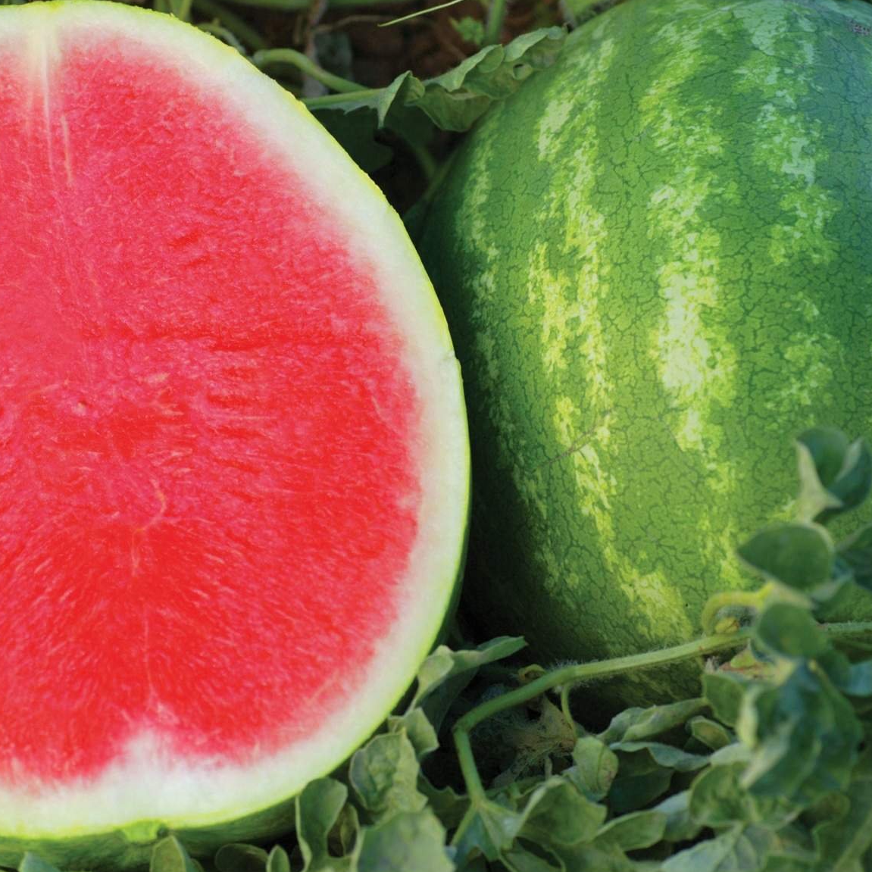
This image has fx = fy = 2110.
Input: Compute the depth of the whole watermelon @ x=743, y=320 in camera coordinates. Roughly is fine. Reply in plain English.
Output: About 638 mm.
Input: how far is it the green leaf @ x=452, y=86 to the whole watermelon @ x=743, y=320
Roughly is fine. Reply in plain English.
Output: I'd say 146 mm.
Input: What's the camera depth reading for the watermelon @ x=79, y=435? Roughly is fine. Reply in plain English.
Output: Somewhere near 657 mm.
